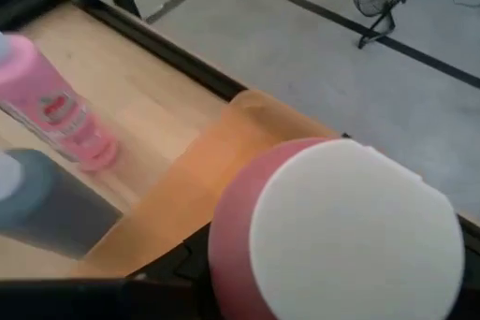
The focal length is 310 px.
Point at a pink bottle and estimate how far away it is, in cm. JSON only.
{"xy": [25, 87], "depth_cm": 21.6}
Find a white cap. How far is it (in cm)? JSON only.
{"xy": [1, 167], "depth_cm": 15.2}
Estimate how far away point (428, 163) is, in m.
1.281
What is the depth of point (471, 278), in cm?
5.9
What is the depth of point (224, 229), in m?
0.070
